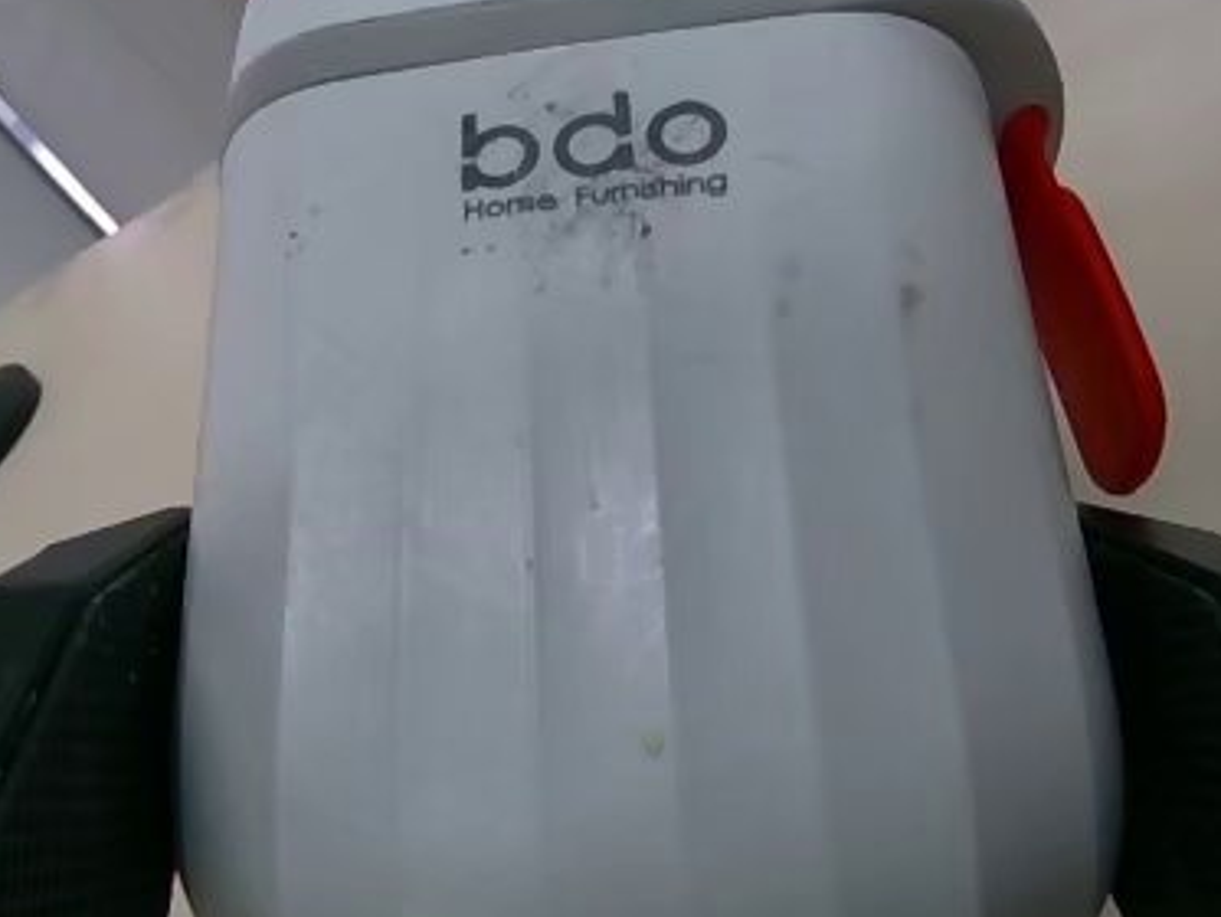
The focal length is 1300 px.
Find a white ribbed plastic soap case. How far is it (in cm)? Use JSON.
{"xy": [639, 542], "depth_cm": 7.4}
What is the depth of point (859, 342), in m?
0.08
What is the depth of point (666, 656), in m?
0.07
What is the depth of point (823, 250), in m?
0.08
